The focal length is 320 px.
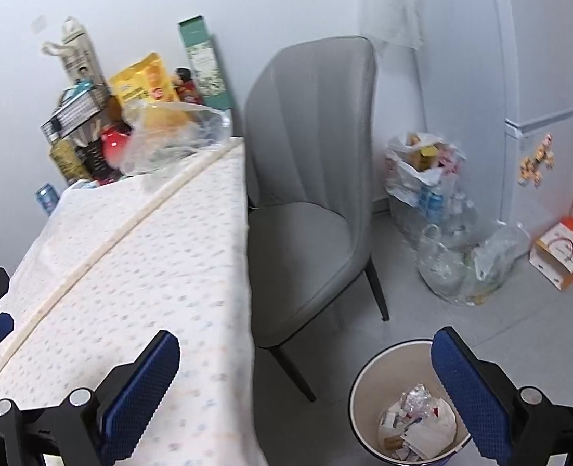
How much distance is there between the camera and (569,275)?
0.791m

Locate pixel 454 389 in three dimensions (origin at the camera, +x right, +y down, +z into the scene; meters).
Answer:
(0.055, 0.051, 0.086)

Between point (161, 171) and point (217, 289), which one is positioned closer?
point (217, 289)

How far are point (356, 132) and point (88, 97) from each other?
90.4 centimetres

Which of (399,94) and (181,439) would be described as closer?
(181,439)

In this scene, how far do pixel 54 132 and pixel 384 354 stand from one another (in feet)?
4.071

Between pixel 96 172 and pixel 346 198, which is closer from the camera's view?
pixel 346 198

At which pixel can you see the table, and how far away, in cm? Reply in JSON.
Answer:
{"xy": [138, 268], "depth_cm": 43.6}

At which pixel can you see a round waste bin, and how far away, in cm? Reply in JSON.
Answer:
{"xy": [369, 390], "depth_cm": 56.6}

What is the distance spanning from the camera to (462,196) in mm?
1072

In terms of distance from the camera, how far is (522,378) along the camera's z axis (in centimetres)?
70.4

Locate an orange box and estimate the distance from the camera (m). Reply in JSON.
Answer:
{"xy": [564, 252], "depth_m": 0.833}

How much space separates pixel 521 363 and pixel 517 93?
0.809 meters

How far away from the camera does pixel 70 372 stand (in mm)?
311

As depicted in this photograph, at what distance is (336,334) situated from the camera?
3.565 ft

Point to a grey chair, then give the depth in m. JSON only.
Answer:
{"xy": [310, 195], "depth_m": 0.955}

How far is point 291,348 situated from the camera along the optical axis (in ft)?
3.609

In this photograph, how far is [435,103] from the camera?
3.505 feet

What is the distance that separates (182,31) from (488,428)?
1.152 m

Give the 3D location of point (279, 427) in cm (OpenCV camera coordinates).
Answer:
(-3.0, 61.2, 87.8)

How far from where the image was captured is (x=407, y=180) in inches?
42.31
